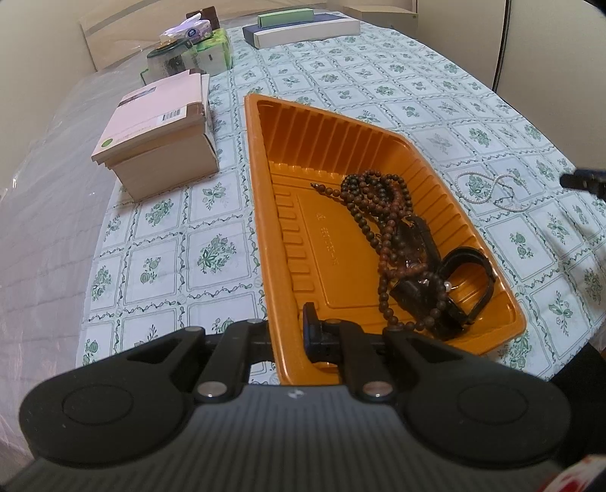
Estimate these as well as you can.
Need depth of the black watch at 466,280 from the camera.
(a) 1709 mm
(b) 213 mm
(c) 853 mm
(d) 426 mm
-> (b)
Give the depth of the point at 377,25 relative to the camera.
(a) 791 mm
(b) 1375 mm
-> (b)
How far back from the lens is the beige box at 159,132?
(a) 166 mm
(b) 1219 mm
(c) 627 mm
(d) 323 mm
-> (d)
